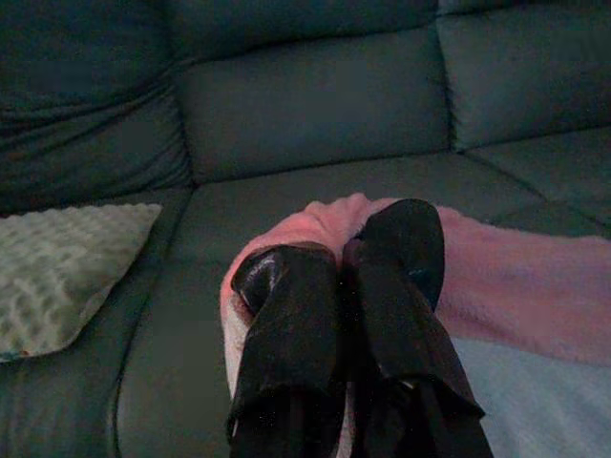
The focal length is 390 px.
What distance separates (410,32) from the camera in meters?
0.774

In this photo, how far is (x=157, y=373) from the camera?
33.7cm

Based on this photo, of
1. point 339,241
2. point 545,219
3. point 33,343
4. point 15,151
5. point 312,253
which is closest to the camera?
point 312,253

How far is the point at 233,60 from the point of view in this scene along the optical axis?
76.0cm

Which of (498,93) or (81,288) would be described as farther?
(498,93)

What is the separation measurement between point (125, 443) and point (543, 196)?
0.565 m

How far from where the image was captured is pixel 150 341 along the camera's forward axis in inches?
14.31

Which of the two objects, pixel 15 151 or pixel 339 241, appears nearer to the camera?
pixel 339 241

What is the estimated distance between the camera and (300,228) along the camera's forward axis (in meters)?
0.111

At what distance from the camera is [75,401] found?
0.317 metres

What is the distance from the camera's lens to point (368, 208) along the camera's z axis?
121mm

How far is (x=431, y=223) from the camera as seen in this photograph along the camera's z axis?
4.41 inches

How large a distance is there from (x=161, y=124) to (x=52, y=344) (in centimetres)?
52.3

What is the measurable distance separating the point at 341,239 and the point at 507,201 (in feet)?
1.657

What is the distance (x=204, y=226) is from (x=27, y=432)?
32.4cm

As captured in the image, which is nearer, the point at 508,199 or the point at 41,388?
the point at 41,388

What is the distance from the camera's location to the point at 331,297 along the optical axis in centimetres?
6.7

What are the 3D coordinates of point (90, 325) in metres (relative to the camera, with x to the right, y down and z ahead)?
(-0.204, 0.091, 0.362)

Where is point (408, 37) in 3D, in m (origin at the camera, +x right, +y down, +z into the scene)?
(0.200, -0.381, 0.773)

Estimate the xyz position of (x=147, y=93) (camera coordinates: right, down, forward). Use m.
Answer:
(-0.303, -0.256, 0.732)

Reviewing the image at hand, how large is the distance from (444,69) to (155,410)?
0.772 m

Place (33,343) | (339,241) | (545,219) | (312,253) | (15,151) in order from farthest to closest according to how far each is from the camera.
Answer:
(15,151)
(545,219)
(33,343)
(339,241)
(312,253)
